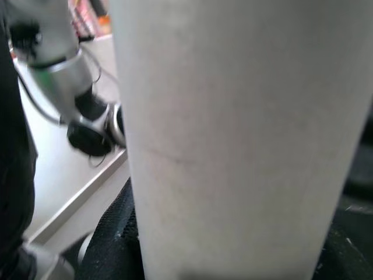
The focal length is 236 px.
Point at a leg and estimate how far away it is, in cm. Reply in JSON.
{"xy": [232, 134], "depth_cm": 4.4}
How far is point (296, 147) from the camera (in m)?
0.045
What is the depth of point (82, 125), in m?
0.344
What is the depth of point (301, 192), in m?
0.049
